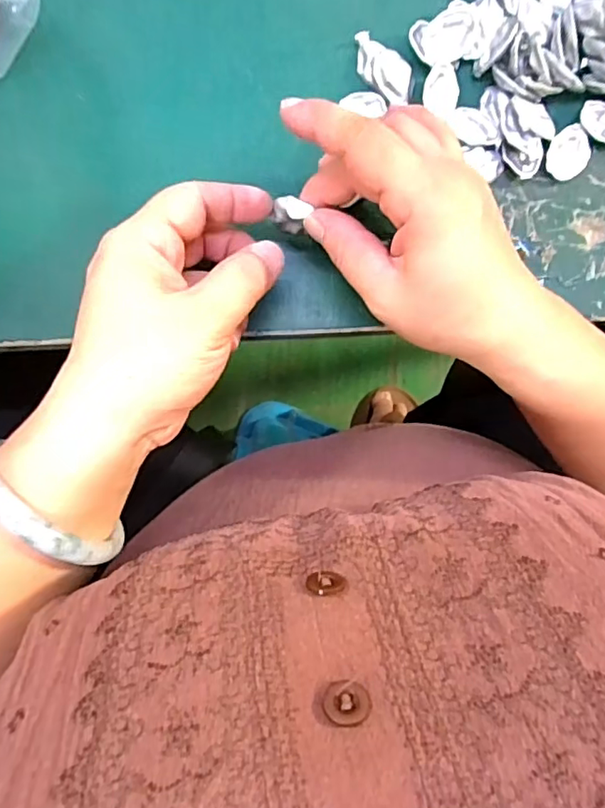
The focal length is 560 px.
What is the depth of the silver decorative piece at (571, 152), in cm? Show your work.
Endpoints: (568, 125), (568, 180)
Actual size ≈ 2.9 cm
Size in pixels = 180 − 125 = 55 px
Depth = focal length × actual size ÷ size in pixels = 560 × 2.9 ÷ 55 = 29.5 cm
